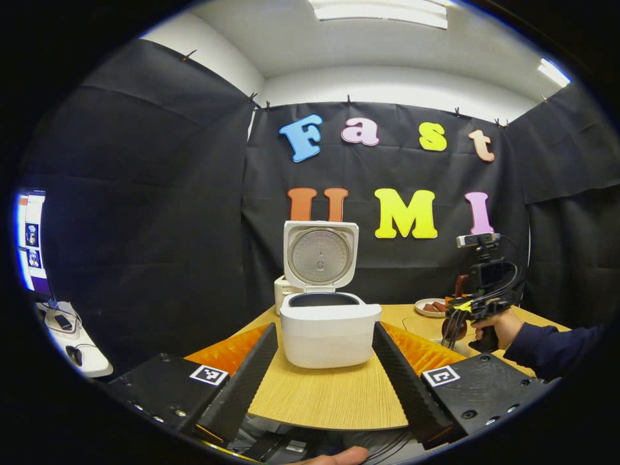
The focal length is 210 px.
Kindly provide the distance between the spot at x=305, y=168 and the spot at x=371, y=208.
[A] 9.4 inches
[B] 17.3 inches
[B]
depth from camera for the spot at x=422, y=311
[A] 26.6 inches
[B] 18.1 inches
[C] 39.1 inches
[A]
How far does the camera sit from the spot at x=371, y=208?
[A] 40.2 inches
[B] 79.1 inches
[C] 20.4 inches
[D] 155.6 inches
[A]
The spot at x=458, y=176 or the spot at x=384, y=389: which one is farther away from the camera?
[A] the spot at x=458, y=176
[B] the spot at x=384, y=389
[A]
